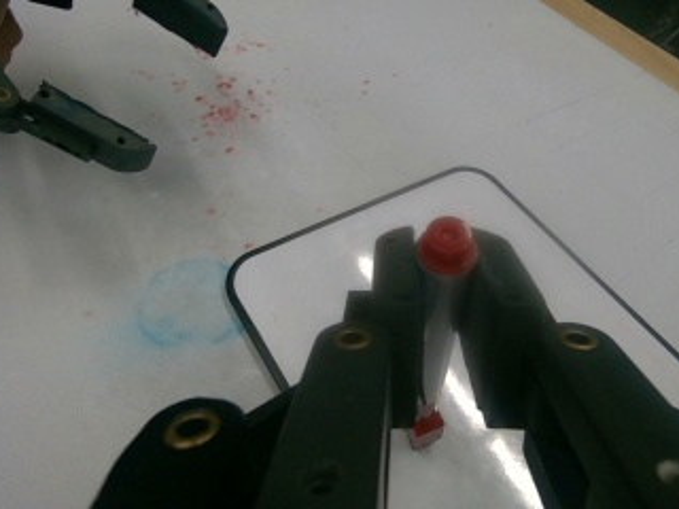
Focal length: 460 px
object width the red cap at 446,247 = 1.1 cm.
